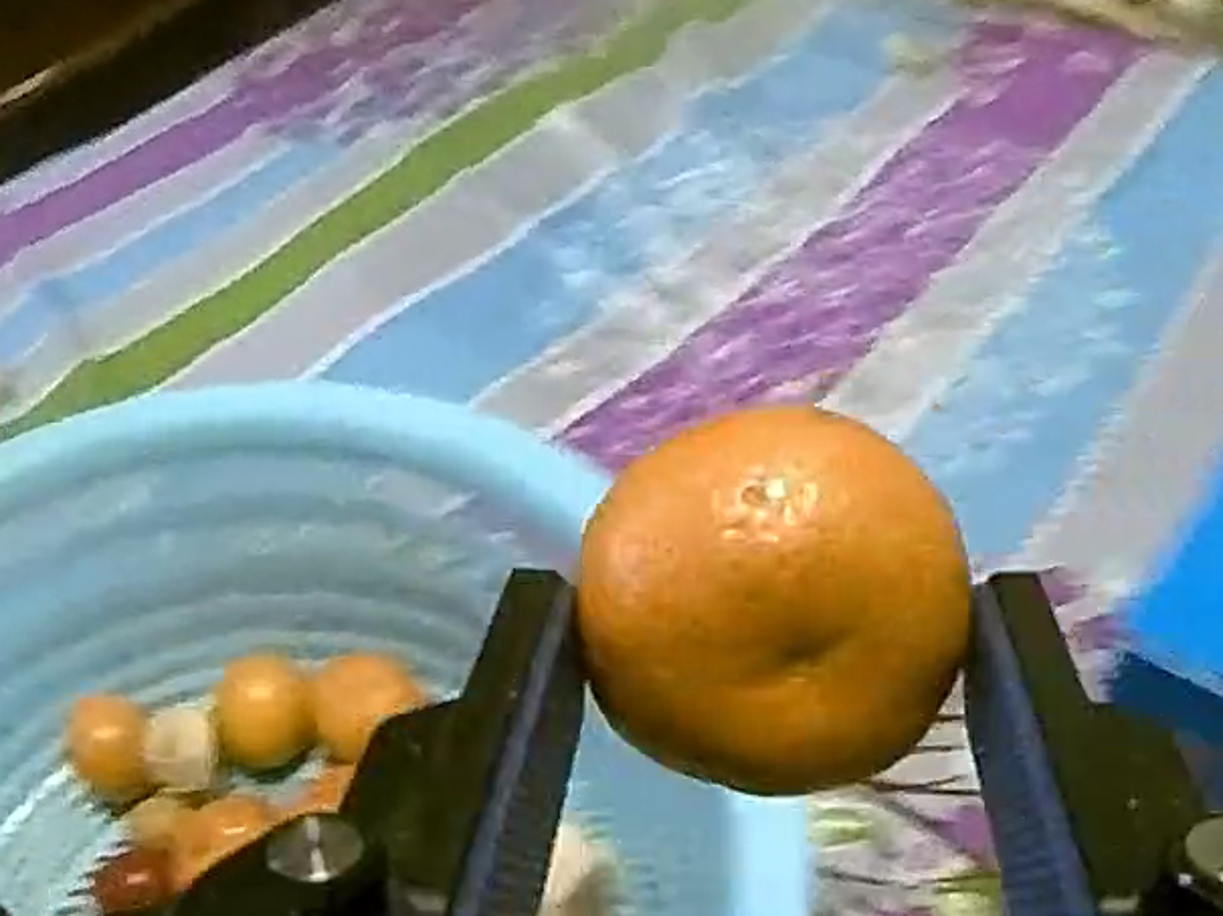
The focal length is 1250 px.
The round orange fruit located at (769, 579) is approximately four centimetres in width.
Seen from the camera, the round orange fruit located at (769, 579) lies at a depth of eleven centimetres.
